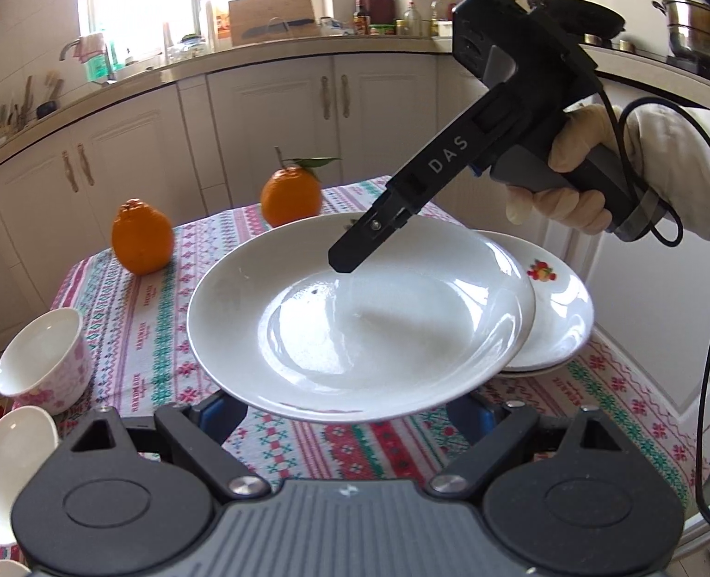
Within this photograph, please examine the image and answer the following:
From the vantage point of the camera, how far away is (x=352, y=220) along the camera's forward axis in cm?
23.9

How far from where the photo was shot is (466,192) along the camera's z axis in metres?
1.133

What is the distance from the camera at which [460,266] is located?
0.650 feet

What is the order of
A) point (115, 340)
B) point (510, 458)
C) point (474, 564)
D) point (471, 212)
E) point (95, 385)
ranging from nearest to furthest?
point (474, 564)
point (510, 458)
point (95, 385)
point (115, 340)
point (471, 212)

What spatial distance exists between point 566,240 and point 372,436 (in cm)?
79.6

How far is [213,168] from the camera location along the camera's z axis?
3.145ft

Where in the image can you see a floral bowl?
[42,356]

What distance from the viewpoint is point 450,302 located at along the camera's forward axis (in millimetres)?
187

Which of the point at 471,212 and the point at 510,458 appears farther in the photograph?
the point at 471,212

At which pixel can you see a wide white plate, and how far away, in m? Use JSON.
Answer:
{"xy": [375, 338], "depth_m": 0.175}

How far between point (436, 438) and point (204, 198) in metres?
1.033

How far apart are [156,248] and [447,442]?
36.5 cm

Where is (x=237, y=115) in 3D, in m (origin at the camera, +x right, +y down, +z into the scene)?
(-0.348, -0.519, 0.895)

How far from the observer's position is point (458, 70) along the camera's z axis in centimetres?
91.8

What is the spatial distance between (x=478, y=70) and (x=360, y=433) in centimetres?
26.3

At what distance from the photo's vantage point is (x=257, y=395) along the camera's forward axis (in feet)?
0.397

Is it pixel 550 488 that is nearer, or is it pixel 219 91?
pixel 550 488

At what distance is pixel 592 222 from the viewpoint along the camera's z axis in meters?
0.176

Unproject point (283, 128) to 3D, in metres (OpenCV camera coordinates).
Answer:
(-0.220, -0.498, 0.975)
